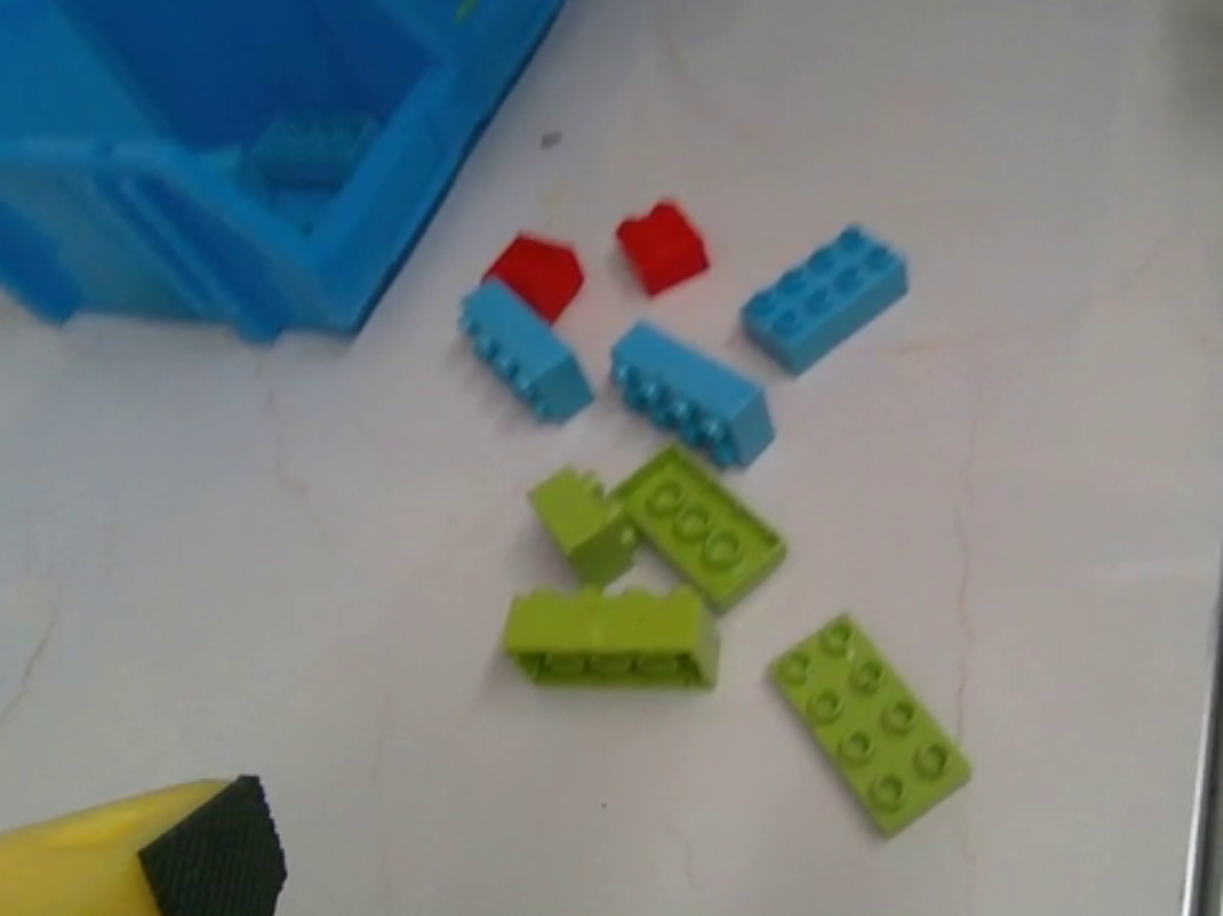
<question>What is the true length of the small blue brick near (827,300), not its size in pixels, in cm?</question>
<answer>6.6</answer>
<question>To grasp the small cube near (662,240), what opening width is needed, in cm?</question>
<answer>3.2</answer>
<question>How wide is the small blue brick near (827,300) where the fingers would close on it, in cm?</question>
<answer>3.4</answer>
<question>What's the depth of the lime green bar near (899,762) in this frame, in cm?</question>
<answer>28.8</answer>
<question>will need to grip the lime green bar near (899,762), how wide is it
In cm, please.</question>
<answer>3.1</answer>
